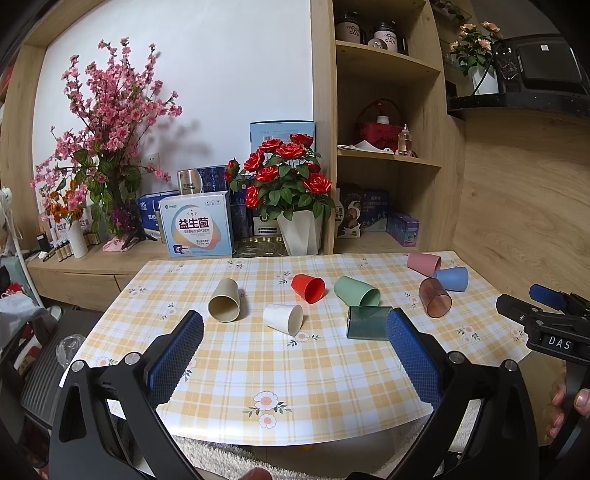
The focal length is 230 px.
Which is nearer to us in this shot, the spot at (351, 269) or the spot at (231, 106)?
The spot at (351, 269).
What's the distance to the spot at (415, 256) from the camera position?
0.657 m.
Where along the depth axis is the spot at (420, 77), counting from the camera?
0.620 m.
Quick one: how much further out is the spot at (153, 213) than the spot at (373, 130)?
0.153 m.
